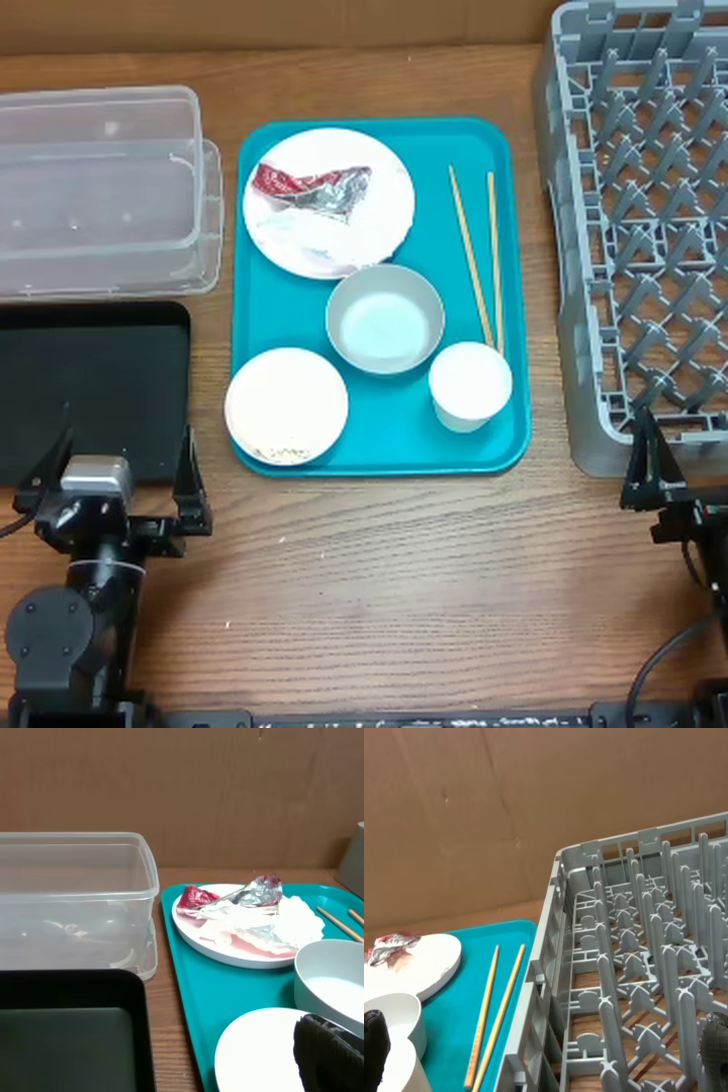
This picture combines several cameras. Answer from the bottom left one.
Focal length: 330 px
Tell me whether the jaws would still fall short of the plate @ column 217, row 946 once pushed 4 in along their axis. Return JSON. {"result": true}
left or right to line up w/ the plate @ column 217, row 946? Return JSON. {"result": "right"}
